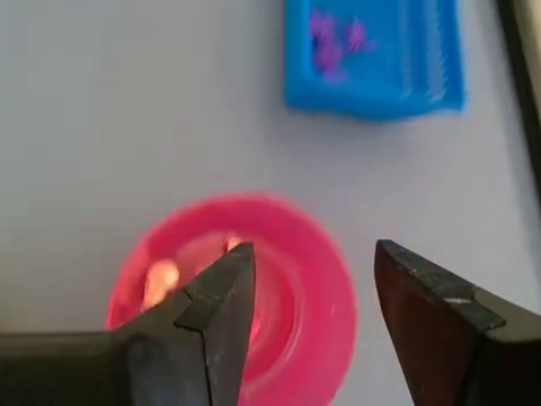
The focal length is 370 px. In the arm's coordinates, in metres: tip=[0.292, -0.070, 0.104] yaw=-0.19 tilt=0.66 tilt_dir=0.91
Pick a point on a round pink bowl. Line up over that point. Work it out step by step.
Round pink bowl: at (301, 345)
Going straight down, the gripper lands at: (234, 275)
Error right in the image ≈ 0.039 m
Error up in the image ≈ -0.039 m
Image right, in the arm's axes = (cos(yaw), sin(yaw)) = (cos(-0.19), sin(-0.19)) = (0.982, -0.189)
Image up, in the arm's axes = (-sin(yaw), cos(yaw)) = (0.189, 0.982)
Move = error right × image right + error up × image up = 0.039 × (0.982, -0.189) + (-0.039) × (0.189, 0.982) = (0.031, -0.046) m
New position = tip + move = (0.292, -0.070) + (0.031, -0.046) = (0.323, -0.116) m
Distance to move = √(0.031² + (-0.046)²) = 0.055 m
Already lined up (within 0.02 m)? 0.055 ≥ 0.02, so no
